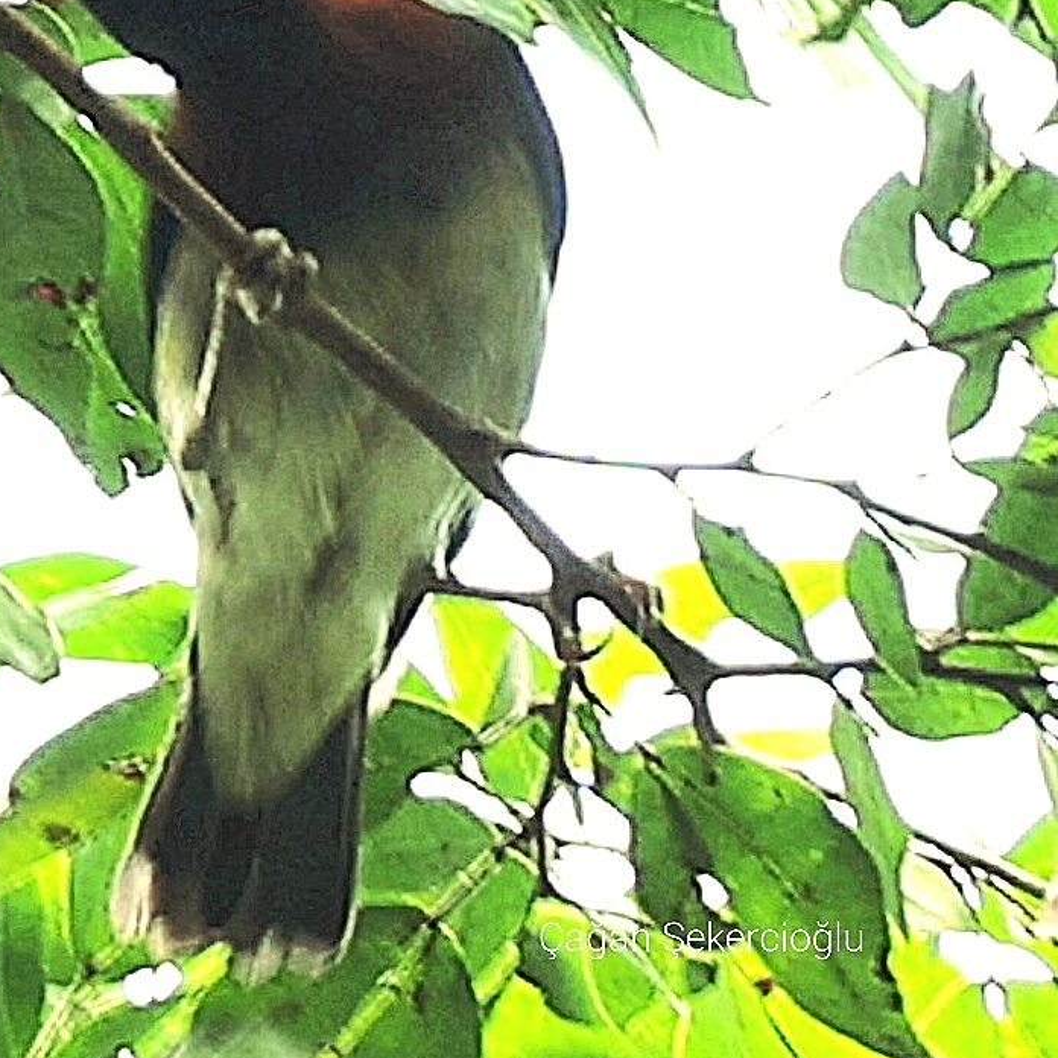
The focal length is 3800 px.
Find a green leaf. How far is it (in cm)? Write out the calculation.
Location: (46, 295)
Edges: (2, 99), (108, 491)
Apparent span = √((108 - 2)² + (491 - 99)²) = 406 px
Actual span ≈ 4.2 cm
Depth = focal length × actual span / apparent span = 3800 × 4.2 / 406 = 39.3 cm
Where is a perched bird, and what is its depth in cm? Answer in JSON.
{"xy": [259, 395], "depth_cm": 48.9}
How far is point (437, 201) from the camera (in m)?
0.493
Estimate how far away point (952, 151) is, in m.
0.363
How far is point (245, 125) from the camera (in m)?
0.485
